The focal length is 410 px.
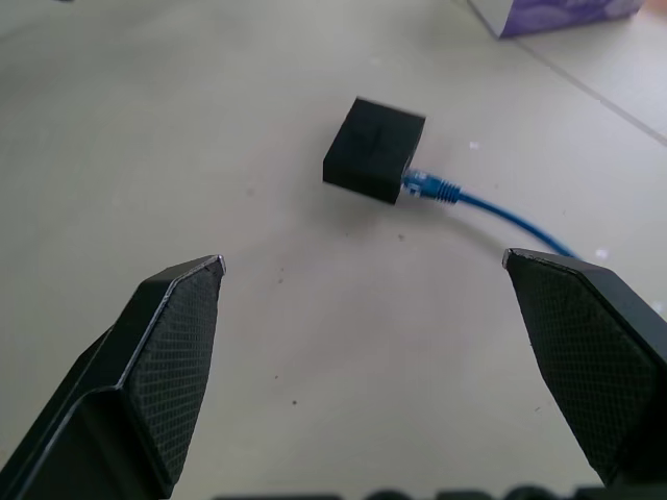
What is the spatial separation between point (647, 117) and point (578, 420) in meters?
0.289

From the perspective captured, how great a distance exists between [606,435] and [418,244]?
15.3cm

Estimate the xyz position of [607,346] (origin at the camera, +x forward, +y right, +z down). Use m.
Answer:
(0.066, 0.045, 0.016)

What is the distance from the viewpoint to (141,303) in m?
0.070

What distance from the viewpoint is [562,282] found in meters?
0.078

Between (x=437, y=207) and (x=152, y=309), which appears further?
(x=437, y=207)

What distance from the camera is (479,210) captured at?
0.743 feet

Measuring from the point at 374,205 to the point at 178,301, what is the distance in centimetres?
16.8

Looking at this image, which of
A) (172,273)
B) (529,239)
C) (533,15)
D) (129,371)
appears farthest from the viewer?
(533,15)

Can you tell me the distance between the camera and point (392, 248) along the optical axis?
21.5cm

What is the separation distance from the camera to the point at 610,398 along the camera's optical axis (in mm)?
65

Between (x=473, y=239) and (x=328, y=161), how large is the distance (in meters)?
0.087

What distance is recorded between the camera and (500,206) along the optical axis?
22.9 cm

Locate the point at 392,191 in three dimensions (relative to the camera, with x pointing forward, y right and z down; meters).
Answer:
(0.222, 0.035, -0.032)

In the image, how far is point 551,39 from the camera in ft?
1.046

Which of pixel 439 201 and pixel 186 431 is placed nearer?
pixel 186 431

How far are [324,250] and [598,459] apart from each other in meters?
0.157

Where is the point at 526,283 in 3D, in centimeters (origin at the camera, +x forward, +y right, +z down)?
(9.2, 4.5, 0.8)

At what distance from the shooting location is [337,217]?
22.5 cm

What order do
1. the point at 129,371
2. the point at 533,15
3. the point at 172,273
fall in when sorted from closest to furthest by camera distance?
the point at 129,371 < the point at 172,273 < the point at 533,15

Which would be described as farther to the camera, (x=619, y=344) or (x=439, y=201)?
(x=439, y=201)

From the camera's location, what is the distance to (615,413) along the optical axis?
6.5 cm

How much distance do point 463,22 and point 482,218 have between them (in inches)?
7.69
